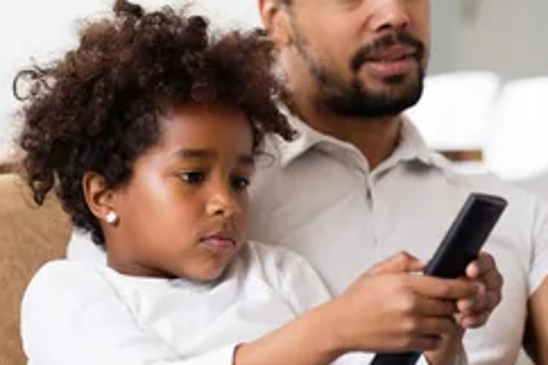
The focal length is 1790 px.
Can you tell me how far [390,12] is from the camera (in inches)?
73.4

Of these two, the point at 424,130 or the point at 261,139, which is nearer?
the point at 261,139

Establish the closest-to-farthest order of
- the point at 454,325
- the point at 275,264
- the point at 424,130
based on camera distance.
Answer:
the point at 454,325, the point at 275,264, the point at 424,130

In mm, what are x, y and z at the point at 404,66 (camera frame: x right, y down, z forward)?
(138, -122, 1888)

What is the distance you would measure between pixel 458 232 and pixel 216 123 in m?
0.36

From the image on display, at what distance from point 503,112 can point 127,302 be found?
317cm

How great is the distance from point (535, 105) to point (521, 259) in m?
2.67

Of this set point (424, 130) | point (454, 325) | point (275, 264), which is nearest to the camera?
point (454, 325)

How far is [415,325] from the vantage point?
1356 millimetres

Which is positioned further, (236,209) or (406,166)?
(406,166)

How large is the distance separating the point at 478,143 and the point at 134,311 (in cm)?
347

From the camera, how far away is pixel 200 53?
1701 millimetres

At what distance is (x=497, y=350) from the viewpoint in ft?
6.02

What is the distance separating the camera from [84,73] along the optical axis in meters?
1.70

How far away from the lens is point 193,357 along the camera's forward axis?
1539 millimetres

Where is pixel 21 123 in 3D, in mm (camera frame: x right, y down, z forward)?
(-252, -59, 1783)

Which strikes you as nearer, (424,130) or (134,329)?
(134,329)

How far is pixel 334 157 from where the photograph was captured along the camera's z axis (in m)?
1.93

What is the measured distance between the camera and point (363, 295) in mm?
1363

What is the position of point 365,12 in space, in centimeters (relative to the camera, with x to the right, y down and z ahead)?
(10, -18, 188)

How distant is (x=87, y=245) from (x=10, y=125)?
0.59 feet

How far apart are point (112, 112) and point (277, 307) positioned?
0.78 feet

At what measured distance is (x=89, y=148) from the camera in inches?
66.3
